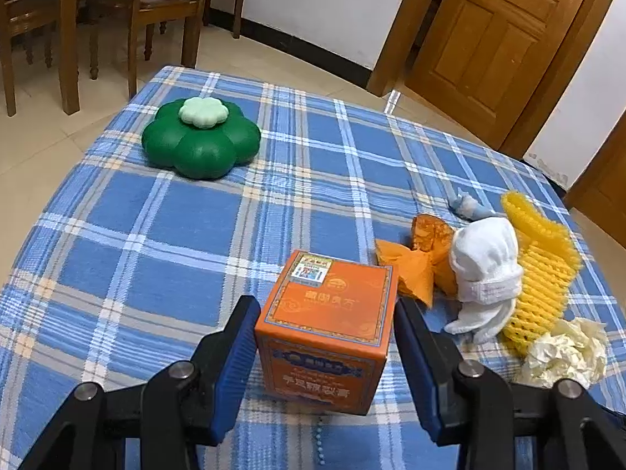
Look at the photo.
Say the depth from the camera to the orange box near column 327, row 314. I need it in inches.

It's about 4.3 in away.

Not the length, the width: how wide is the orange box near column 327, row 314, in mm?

43 mm or so.

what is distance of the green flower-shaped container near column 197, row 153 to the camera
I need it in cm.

About 22.7 cm from the camera.

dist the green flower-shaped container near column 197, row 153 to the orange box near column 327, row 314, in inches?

Roughly 6.6 in in a straight line.

